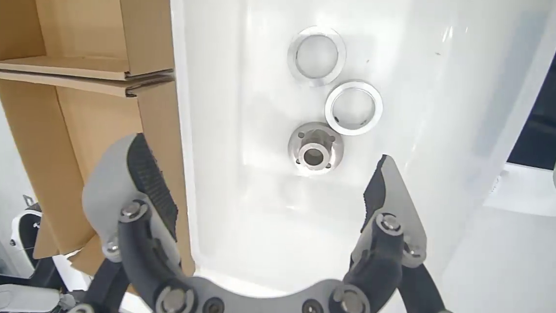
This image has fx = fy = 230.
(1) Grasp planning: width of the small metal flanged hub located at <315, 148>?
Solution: 5.4cm
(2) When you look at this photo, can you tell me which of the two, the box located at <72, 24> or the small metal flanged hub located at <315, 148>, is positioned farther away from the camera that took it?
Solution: the box
